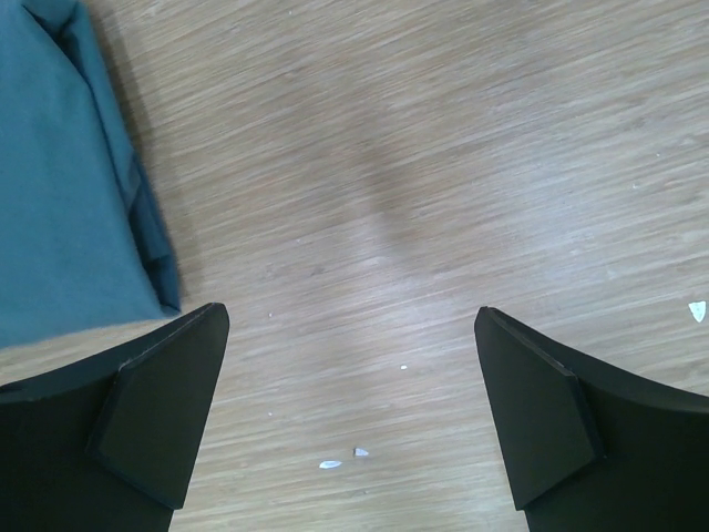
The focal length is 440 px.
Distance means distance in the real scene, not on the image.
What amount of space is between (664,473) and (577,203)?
232 mm

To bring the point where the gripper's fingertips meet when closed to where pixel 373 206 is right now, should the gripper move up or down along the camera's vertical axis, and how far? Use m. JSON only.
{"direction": "up", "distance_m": 0.056}

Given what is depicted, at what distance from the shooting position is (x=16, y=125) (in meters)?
0.271

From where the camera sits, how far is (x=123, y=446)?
8.5 centimetres

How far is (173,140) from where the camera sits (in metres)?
0.292

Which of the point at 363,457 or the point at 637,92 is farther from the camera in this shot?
the point at 363,457

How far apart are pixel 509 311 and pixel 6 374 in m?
0.411

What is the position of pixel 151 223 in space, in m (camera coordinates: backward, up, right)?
(-0.294, 0.029, -0.140)

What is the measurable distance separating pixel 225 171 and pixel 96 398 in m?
0.236

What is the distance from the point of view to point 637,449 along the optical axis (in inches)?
2.55

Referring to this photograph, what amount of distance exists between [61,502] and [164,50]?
0.283m

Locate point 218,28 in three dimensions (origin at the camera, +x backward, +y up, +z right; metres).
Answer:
(-0.269, 0.149, -0.086)

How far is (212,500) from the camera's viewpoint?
366 mm

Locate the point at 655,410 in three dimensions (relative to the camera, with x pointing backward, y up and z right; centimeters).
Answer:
(-6.2, -2.1, 4.3)

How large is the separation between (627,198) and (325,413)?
0.250 m

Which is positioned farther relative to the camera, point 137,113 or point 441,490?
point 441,490

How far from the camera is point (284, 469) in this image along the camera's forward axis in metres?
0.346

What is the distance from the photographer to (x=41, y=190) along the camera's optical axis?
0.273 meters

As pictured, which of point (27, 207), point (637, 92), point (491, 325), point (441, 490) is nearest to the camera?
point (491, 325)

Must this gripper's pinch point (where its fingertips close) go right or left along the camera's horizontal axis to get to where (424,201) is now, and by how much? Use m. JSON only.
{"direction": "right", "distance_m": 0.046}

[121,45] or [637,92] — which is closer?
[637,92]

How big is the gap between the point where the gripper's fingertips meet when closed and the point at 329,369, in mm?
178

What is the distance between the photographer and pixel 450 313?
293mm

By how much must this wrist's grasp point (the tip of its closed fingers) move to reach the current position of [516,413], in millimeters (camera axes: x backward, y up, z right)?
(36, -21, 45)

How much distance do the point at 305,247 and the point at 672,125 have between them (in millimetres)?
232

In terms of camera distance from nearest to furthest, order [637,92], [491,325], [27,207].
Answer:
[491,325]
[637,92]
[27,207]

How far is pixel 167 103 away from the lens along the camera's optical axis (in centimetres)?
28.6
